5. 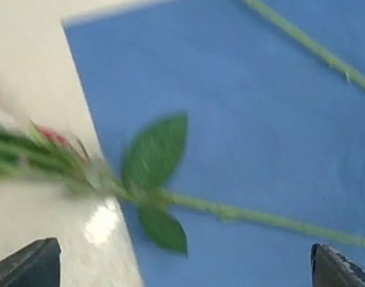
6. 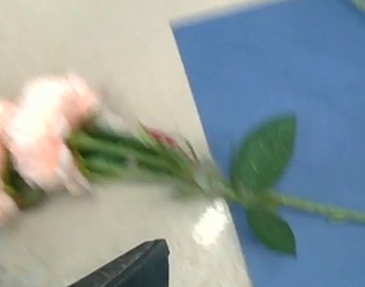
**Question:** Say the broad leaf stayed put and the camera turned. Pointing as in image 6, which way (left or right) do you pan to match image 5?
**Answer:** right

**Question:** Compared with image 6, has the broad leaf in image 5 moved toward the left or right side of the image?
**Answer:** left

